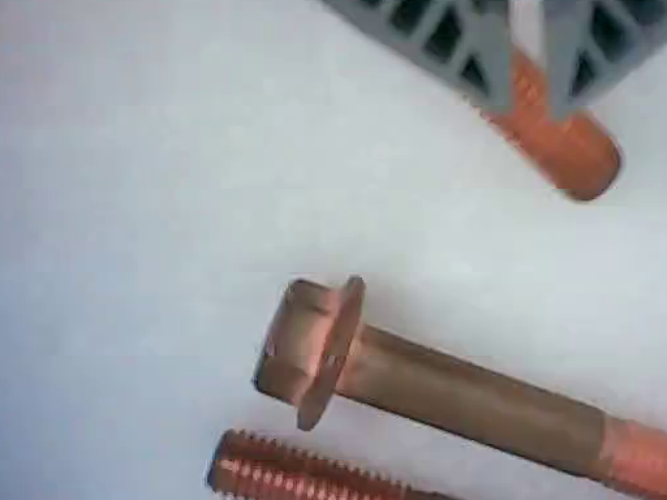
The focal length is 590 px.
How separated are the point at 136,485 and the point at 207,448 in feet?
0.06

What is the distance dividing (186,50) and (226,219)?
0.06 m

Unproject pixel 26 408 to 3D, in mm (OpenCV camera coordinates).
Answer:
(-82, 42, 161)

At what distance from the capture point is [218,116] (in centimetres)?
18.7

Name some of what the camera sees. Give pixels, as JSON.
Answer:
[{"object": "copper-coloured metal bolt", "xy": [567, 152]}, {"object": "flanged copper bolt", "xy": [451, 393]}]

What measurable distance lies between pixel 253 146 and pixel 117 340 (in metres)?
0.07

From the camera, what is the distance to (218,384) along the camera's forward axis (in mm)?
161

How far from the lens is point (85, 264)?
0.567ft

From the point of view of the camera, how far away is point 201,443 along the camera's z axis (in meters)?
0.16

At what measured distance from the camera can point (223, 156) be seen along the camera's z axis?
0.18 m

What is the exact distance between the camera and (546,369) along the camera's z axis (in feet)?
0.53

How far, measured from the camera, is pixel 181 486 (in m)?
0.15

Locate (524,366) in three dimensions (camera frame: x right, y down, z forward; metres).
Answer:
(0.052, 0.032, 0.161)

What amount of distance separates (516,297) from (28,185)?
14.9 cm

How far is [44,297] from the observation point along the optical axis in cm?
17.0
